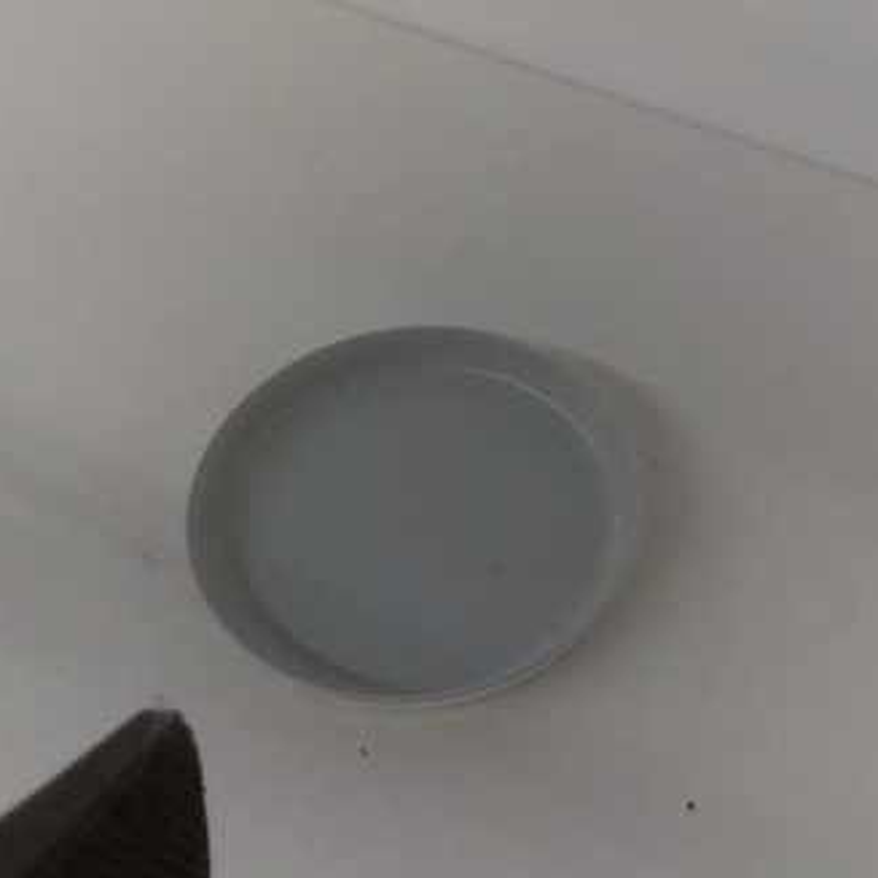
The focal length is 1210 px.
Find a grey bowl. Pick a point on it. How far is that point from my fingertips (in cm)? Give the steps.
Where the fingertips would meet: at (575, 804), depth ≈ 11.9 cm
Grey bowl: at (414, 514), depth ≈ 51.0 cm
Forward = object depth - fingertip depth = 51.0 - 11.9 = 39.1 cm
Right of the fingertips ≈ -4.6 cm
Down from the fingertips ≈ -1.8 cm
Total distance = sqrt(forward^2 + right^2 + down^2) = sqrt(39.1^2 + (-4.6)^2 + (-1.8)^2) = 39.4 cm
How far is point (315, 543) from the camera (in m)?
0.503
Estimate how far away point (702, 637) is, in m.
0.477
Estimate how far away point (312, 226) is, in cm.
62.1
